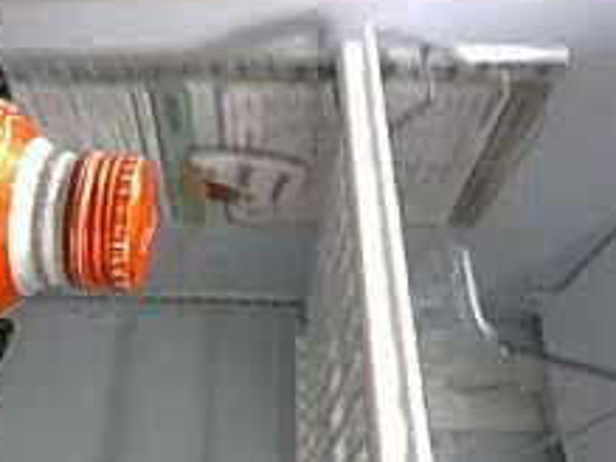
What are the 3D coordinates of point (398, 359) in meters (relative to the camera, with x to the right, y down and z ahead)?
(0.025, 0.037, 0.185)

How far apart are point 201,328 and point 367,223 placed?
1.230ft

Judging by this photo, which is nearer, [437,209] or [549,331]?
[437,209]

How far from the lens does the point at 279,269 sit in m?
0.48

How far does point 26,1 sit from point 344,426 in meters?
0.25

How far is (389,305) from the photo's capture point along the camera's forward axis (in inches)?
7.62

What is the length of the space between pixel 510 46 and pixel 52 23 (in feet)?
0.69

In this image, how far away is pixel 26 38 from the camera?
10.52 inches

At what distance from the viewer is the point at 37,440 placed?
0.49 metres

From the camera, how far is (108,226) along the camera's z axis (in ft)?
0.43

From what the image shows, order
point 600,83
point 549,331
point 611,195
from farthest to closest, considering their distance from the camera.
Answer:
point 549,331
point 611,195
point 600,83

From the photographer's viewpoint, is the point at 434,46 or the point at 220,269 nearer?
the point at 434,46

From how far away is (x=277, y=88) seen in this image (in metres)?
0.31

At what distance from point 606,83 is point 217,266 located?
0.28 m

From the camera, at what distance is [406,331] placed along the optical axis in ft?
0.62

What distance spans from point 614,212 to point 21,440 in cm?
47.3

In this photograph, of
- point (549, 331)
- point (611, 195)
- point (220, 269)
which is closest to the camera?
point (611, 195)

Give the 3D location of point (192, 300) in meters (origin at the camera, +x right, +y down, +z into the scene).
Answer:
(-0.101, 0.060, 0.526)

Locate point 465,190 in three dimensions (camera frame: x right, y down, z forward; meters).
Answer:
(0.094, -0.026, 0.395)

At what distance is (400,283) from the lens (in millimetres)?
196

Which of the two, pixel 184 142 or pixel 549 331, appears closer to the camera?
pixel 184 142

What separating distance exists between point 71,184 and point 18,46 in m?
0.18

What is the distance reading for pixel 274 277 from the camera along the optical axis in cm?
49.4
